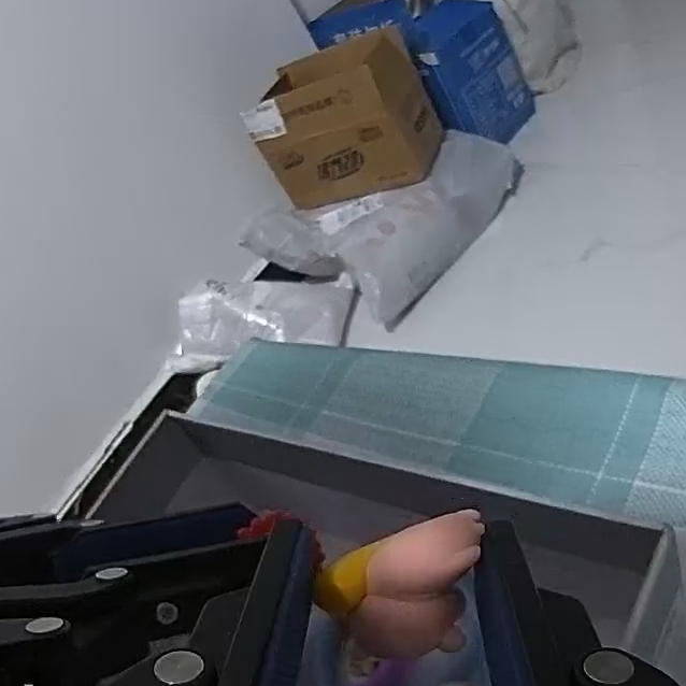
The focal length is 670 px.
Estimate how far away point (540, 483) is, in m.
0.221
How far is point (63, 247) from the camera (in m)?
0.914
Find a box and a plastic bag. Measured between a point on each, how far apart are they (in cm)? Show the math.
Box: pixel (344, 123), depth ≈ 99.3 cm
Plastic bag: pixel (284, 312), depth ≈ 103.0 cm
Difference in the image plane ≈ 31.2 cm
Depth difference = 103.0 − 99.3 = 3.7 cm
Total distance = √(difference in the image plane² + depth difference²) = √(31.2² + 3.7²) = 31.4 cm
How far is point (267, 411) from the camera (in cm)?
31.0
